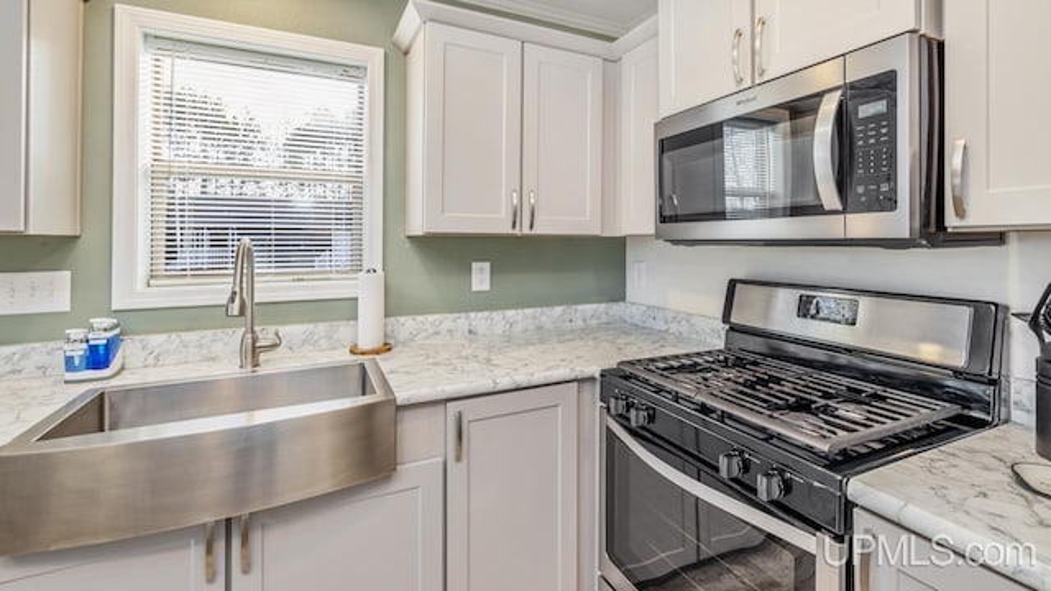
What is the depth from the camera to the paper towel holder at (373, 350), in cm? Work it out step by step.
Edges: (348, 349), (392, 348)
Real size parallel to the image plane ≈ 15.8 cm
Size in the image = √((392 − 348)² + (349 − 348)²) = 44 px
Focal length ≈ 500 px
Distance from the camera = focal length × real size ÷ size in the image = 500 × 15.8 ÷ 44 = 179.5 cm
